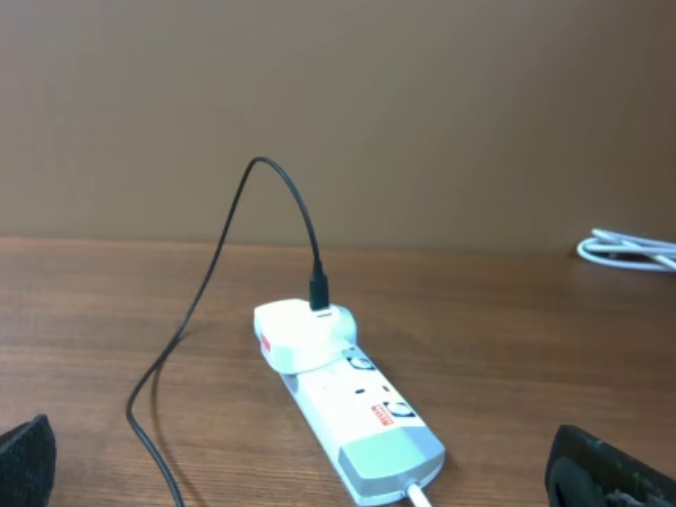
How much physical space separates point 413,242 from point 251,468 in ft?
1.277

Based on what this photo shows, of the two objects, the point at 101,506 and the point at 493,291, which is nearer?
the point at 101,506

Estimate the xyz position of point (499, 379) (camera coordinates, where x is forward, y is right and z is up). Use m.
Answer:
(0.418, 0.129, -0.101)

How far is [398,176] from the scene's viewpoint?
2.004 feet

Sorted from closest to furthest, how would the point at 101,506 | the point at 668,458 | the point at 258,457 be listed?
the point at 101,506, the point at 258,457, the point at 668,458

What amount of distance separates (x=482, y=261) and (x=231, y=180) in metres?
0.315

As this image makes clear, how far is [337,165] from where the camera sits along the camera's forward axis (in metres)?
0.604

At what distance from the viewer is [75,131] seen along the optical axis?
0.581 meters

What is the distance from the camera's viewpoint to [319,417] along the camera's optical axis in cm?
33.8

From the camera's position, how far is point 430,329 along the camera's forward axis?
482mm

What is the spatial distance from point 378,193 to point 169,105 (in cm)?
26.2

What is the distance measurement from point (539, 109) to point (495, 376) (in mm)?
318

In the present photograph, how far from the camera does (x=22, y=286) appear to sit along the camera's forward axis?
51.4 centimetres

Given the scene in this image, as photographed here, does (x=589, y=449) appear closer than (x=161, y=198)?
Yes

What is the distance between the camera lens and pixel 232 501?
297 mm

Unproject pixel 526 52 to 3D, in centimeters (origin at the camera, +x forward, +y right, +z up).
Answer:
(55.5, 19.8, 21.1)

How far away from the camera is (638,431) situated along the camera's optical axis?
1.223ft

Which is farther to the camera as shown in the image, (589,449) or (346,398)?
(346,398)

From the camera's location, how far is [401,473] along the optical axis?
29.7cm

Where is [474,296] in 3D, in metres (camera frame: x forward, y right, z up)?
(0.545, 0.142, -0.045)

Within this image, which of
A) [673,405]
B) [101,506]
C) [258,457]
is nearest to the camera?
[101,506]

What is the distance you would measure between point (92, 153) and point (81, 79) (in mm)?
85

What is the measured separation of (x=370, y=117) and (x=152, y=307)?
1.025ft
